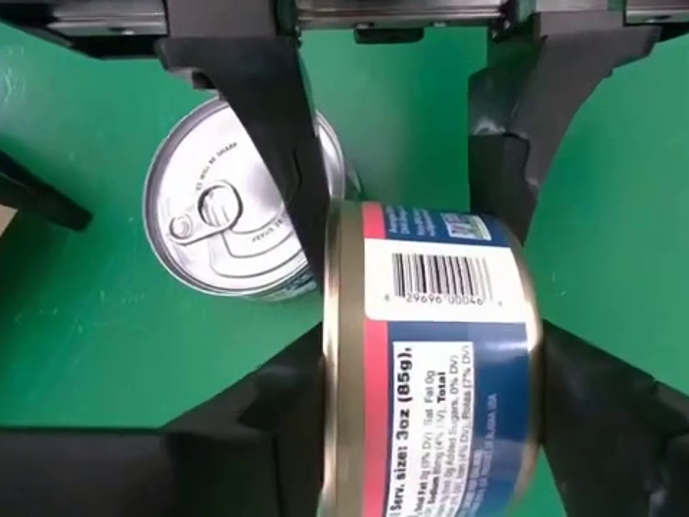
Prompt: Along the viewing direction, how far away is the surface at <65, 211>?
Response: 23 centimeters

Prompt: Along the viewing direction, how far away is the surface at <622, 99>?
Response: 19 centimeters

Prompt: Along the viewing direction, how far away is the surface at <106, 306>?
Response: 23 centimeters

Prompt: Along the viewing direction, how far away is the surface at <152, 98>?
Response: 25 centimeters

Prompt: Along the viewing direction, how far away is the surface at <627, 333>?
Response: 17 centimeters

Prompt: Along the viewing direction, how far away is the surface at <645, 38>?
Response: 10 centimeters

